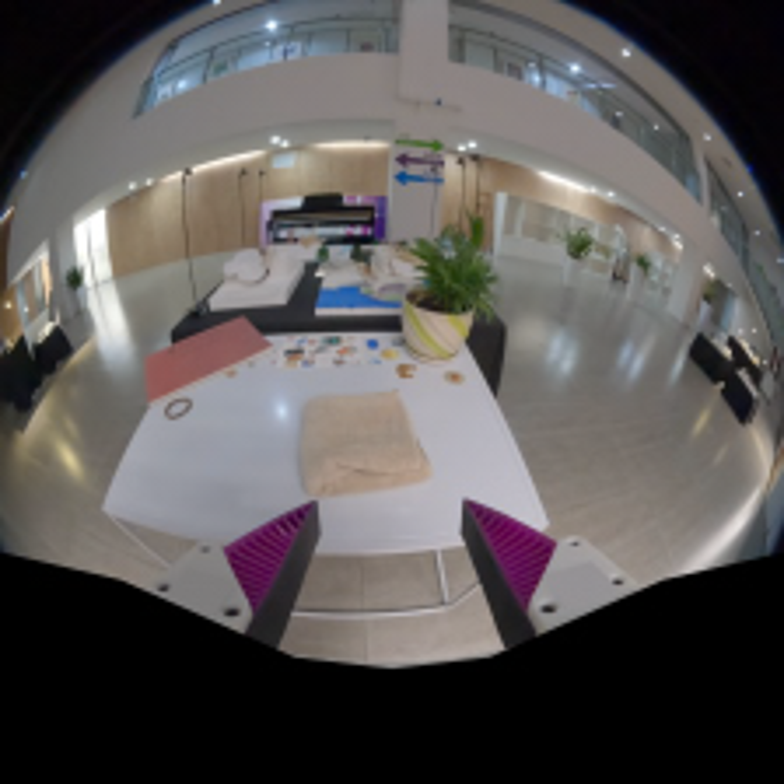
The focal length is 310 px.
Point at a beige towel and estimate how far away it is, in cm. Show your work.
Position in the image: (348, 442)
Edge pixels: (301, 448), (416, 440)
Span in the image = √((416 - 301)² + (448 - 440)²) = 115 px
True span ≈ 19.9 cm
Distance = focal length · true span / span in the image = 310 · 19.9 / 115 = 53.6 cm
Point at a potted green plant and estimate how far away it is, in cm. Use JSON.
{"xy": [460, 278], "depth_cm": 61.8}
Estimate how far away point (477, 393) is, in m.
0.674
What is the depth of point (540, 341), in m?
2.649
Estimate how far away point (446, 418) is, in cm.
60.7
